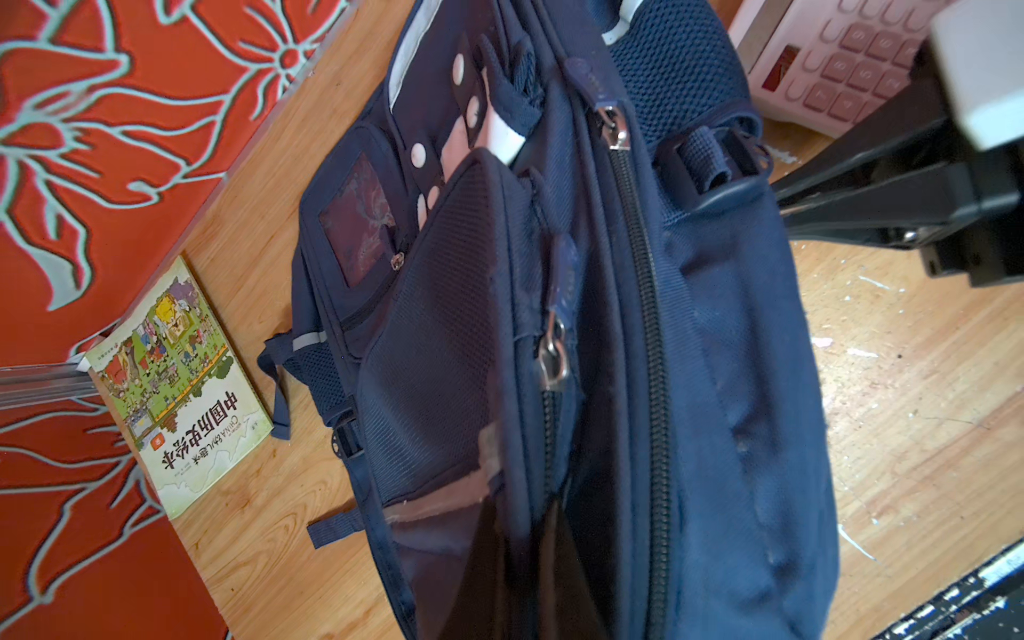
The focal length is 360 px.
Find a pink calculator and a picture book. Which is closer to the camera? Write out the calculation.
Pink calculator: pixel (826, 54), depth ≈ 26.1 cm
Picture book: pixel (168, 374), depth ≈ 44.4 cm
Comparison: 26.1 < 44.4
Closer: pink calculator
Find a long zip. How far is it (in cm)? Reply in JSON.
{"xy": [616, 129], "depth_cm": 12.0}
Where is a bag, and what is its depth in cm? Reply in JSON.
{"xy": [545, 345], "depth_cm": 9.8}
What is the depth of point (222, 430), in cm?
41.6
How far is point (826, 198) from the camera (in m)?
0.164
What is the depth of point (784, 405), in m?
0.111
